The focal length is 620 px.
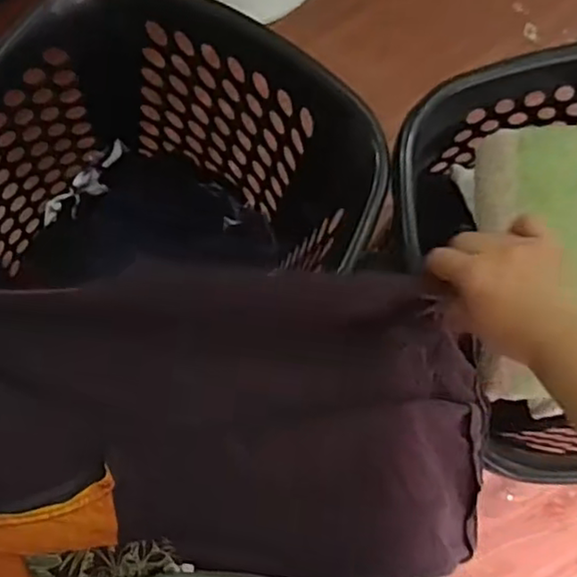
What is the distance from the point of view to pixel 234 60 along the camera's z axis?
69.0 cm

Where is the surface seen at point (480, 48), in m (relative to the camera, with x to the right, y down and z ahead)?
(0.295, -0.378, 1.185)

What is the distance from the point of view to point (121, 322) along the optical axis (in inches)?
17.91

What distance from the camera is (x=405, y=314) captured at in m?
0.586

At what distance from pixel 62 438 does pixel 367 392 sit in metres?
0.252

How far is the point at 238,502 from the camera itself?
1.536ft

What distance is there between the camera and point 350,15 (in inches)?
46.18

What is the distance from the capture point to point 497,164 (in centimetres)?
64.8

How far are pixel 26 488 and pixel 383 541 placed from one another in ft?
0.992

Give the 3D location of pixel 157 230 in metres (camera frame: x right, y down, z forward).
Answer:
(-0.171, -0.070, 0.796)

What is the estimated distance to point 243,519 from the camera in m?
0.467

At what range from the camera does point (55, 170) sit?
31.00 inches

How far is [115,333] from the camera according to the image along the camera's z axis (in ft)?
1.490

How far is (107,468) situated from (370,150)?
1.269ft

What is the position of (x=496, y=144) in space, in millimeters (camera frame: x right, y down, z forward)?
(181, -124, 652)

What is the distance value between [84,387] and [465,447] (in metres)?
0.333
